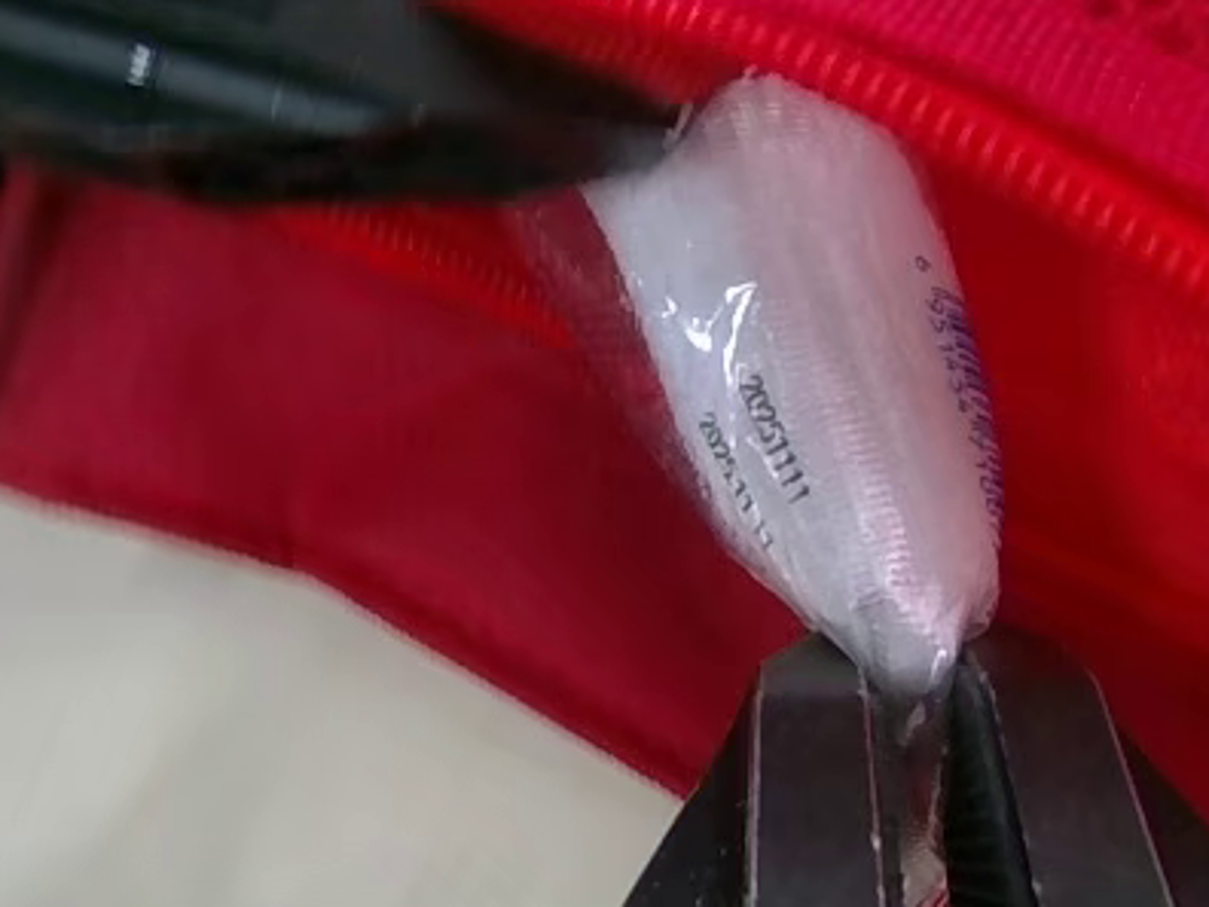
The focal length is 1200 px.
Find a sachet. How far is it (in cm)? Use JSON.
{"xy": [807, 367], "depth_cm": 8.2}
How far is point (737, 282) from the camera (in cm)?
8.4
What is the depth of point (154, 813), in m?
0.136
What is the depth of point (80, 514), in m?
0.147
